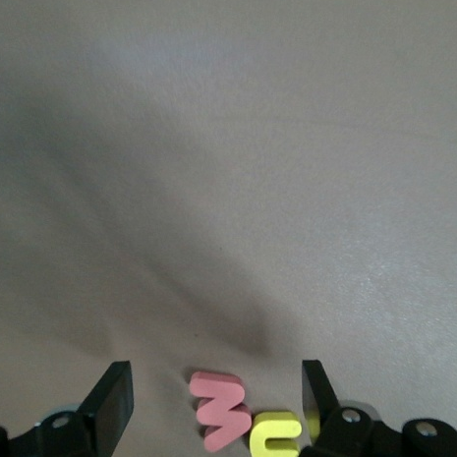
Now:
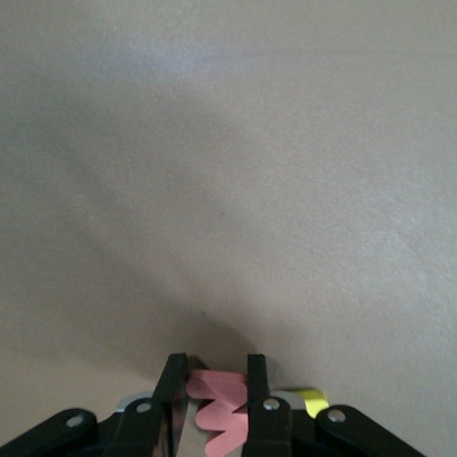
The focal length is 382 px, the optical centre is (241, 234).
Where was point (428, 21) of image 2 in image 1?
[404, 105]
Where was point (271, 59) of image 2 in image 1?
[273, 123]
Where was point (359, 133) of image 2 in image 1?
[342, 190]
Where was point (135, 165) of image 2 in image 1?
[149, 201]
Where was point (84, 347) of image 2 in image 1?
[85, 358]
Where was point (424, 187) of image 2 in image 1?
[393, 240]
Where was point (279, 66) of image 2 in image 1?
[280, 129]
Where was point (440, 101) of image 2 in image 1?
[410, 171]
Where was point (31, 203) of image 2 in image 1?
[53, 226]
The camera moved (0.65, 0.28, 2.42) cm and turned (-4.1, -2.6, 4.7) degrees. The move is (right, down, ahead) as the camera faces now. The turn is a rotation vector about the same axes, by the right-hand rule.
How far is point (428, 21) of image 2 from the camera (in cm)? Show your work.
In image 1: (404, 105)
Lens distortion: small
Without the rotation = (404, 105) rotated by (4.1, 2.6, -4.7) degrees = (417, 56)
Parallax in y = 56 - 21 = 35 px
Pixels from centre = 56 - 234 = -178 px
Depth = (focal length * move down - pixels from centre * move ahead) / parallax = (382 * 0.28 - (-178) * 2.42) / 35 = (106.96 - (-430.76)) / 35 = 537.72 / 35 = 15.4 cm
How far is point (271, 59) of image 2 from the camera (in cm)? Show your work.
In image 1: (273, 123)
Lens distortion: small
Without the rotation = (273, 123) rotated by (4.1, 2.6, -4.7) degrees = (281, 89)
Parallax in y = 89 - 59 = 30 px
Pixels from centre = 89 - 234 = -145 px
Depth = (focal length * move down - pixels from centre * move ahead) / parallax = (382 * 0.28 - (-145) * 2.42) / 30 = (106.96 - (-350.9)) / 30 = 457.86 / 30 = 15.3 cm
